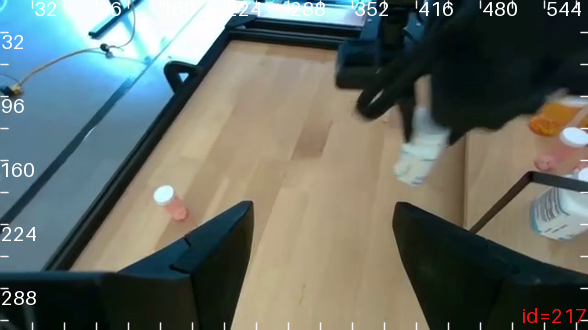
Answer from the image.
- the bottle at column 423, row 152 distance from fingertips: 22.6 centimeters.
